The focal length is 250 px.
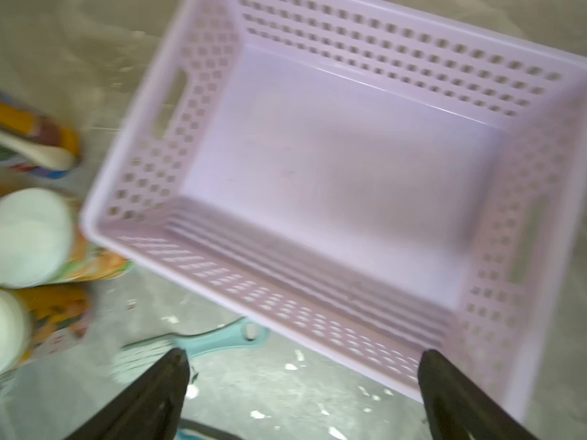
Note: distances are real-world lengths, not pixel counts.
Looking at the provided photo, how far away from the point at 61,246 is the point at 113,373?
0.139 m

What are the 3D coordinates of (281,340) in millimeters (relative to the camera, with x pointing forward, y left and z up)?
(251, 11, -114)

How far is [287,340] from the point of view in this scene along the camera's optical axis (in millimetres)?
250

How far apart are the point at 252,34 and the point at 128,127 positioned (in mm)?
167

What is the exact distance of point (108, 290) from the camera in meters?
0.274

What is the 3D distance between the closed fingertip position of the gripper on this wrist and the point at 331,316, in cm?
15.8

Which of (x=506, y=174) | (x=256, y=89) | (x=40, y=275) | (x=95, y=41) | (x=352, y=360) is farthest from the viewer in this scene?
(x=95, y=41)

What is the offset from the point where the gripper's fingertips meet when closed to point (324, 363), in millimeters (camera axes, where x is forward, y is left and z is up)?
(148, -28, -81)

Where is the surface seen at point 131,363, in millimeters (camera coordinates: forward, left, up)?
(254, 165, -136)

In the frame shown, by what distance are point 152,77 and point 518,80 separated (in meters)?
0.304

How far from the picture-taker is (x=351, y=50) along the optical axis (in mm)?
242

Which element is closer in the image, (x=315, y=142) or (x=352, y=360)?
(x=352, y=360)

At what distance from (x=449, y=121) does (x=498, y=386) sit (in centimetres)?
22.5

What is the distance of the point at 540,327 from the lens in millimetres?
147

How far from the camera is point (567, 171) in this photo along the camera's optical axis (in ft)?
0.529

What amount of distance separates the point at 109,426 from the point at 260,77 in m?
0.303

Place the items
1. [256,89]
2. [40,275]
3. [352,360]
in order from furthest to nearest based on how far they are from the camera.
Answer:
[256,89], [40,275], [352,360]

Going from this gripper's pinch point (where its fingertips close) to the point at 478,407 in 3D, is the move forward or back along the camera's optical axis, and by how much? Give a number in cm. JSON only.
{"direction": "back", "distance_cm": 3.0}

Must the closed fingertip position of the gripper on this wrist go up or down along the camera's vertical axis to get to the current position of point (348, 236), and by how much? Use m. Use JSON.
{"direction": "up", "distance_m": 0.035}

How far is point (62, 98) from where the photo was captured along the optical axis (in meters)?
0.311

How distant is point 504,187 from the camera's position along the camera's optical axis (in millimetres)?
230

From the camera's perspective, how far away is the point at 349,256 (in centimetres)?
25.3

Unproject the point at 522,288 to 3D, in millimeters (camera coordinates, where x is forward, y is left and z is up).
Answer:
(163, -155, -43)

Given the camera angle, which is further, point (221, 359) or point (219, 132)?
point (219, 132)

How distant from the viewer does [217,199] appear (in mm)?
274

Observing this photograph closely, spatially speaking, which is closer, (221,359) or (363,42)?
(363,42)

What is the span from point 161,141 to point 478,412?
0.900 feet
